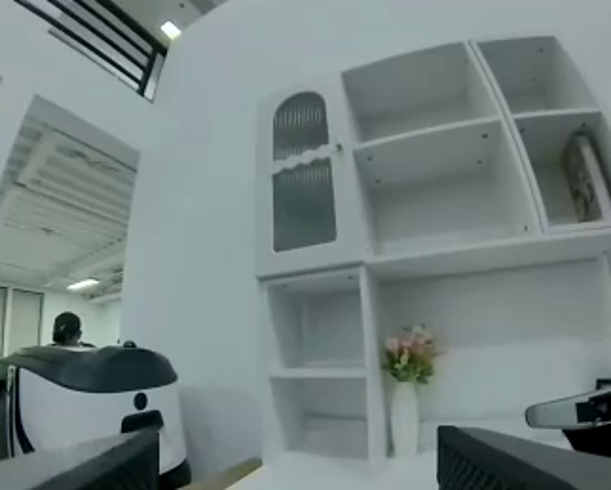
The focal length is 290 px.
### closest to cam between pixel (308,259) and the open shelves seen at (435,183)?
Pixel (308,259), I think.

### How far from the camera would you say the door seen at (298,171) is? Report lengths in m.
0.812 m or so.

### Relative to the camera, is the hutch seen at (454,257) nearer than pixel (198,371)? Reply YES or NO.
YES

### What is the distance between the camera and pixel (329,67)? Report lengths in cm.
The depth is 124.8 cm.

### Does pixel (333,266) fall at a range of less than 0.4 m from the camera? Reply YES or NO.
NO

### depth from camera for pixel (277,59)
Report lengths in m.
I'd estimate 1.427 m.

